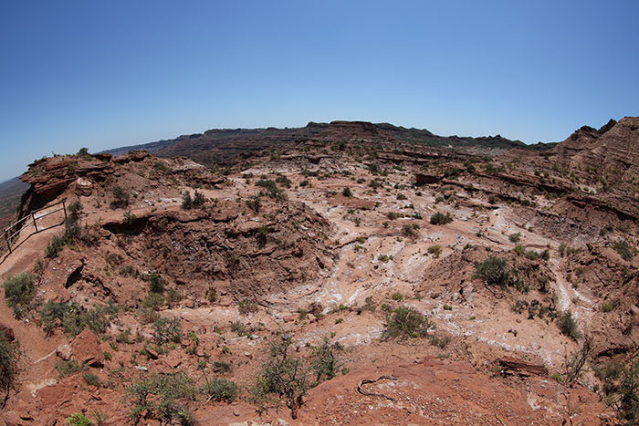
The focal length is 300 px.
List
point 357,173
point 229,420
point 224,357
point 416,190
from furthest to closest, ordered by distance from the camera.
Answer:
point 357,173 → point 416,190 → point 224,357 → point 229,420

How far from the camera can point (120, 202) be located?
1391 centimetres

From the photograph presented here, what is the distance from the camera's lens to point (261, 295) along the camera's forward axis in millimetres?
12203

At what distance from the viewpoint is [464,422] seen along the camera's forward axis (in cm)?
521

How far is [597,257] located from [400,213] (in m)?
12.8

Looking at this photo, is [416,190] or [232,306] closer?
[232,306]

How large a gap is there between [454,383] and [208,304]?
29.2 ft

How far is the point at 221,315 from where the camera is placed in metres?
10.9

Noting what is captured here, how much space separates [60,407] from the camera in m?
4.82

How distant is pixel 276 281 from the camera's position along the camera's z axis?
1271 cm

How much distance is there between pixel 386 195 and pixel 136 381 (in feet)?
86.4

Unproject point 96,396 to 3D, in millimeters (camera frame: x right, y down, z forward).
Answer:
(-3981, 3273, 5277)

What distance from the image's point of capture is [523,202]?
25.1 m

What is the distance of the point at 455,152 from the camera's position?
5591 cm

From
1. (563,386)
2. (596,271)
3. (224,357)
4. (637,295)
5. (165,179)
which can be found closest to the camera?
(563,386)

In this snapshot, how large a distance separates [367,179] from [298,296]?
2765 cm

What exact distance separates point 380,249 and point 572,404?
37.2ft

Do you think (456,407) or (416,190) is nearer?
(456,407)

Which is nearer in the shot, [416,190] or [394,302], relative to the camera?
[394,302]

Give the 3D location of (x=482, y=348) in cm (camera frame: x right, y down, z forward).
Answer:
(439, 364, 797)

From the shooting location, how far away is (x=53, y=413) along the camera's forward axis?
15.2 ft

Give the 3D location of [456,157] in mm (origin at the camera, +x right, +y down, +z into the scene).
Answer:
(22230, -9010, 47875)

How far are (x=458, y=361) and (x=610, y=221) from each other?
75.6 ft
